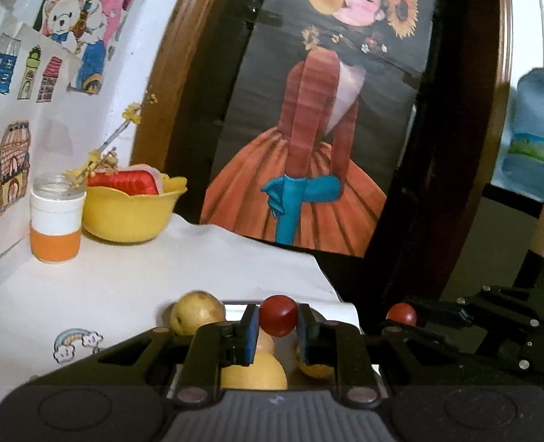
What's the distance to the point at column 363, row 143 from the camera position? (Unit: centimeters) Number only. 89
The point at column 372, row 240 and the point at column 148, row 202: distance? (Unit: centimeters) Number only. 82
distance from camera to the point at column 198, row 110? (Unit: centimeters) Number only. 75
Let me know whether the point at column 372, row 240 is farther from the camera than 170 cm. no
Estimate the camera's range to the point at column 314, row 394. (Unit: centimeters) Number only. 6
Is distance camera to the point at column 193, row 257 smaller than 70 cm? yes
